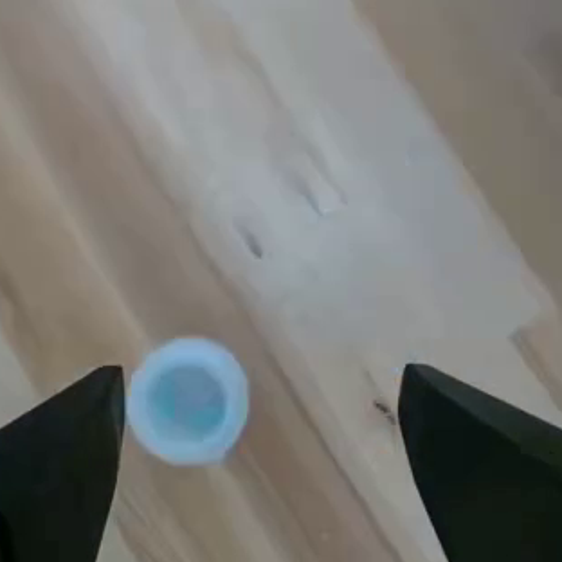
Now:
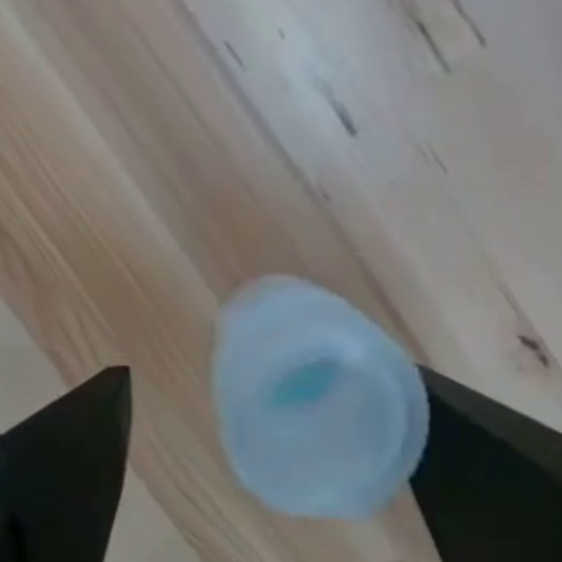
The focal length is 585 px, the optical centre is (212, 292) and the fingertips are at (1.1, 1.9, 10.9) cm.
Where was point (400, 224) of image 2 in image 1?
[292, 320]
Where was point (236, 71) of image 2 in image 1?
[184, 213]
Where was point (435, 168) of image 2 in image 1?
[316, 283]
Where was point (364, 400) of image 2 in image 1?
[213, 394]
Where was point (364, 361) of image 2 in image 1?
[218, 369]
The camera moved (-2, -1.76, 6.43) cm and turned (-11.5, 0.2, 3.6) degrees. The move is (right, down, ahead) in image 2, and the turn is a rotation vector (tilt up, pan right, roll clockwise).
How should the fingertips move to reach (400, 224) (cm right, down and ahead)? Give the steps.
In image 1: (292, 320)
Lens distortion: small
With the camera's turn undone = (292, 320) rotated by (11.5, -0.2, -3.6) degrees = (289, 197)
Shift in x = 289 − 400 = -111 px
Pixels from centre = 289 − 212 = 77 px
Depth = (focal length × move right − pixels from centre × move ahead) / shift = (585 × (-2) − 77 × 6.43) / (-111) = (-1170 − 495.11) / (-111) = -1665.11 / (-111) = 15.0 cm
Right of the camera = (x − centre x) × depth / focal length = (400 − 212) × 15.0 / 585 = 4.8 cm
Down from the camera = (y − centre y) × depth / focal length = (224 − 292) × 15.0 / 585 = -1.7 cm
From the fingertips = (right, down, depth) − fingertips = (4.8, -1.7, 15.0) − (1.1, 1.9, 10.9) = (3.7, -3.6, 4.1) cm
Between the fingers? no
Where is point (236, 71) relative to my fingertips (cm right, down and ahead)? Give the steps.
In image 1: (184, 213)
Lens distortion: small
With the camera's turn undone = (184, 213) rotated by (11.5, -0.2, -3.6) degrees = (172, 91)
Shift in x = 172 − 236 = -64 px
Pixels from centre = 172 − 212 = -40 px
Depth = (focal length × move right − pixels from centre × move ahead) / shift = (585 × (-2) − (-40) × 6.43) / (-64) = (-1170 − (-257.2)) / (-64) = -912.8 / (-64) = 14.3 cm
Right of the camera = (x − centre x) × depth / focal length = (236 − 212) × 14.3 / 585 = 0.6 cm
Down from the camera = (y − centre y) × depth / focal length = (71 − 292) × 14.3 / 585 = -5.4 cm
From the fingertips = (right, down, depth) − fingertips = (0.6, -5.4, 14.3) − (1.1, 1.9, 10.9) = (-0.5, -7.3, 3.4) cm
Between the fingers? no
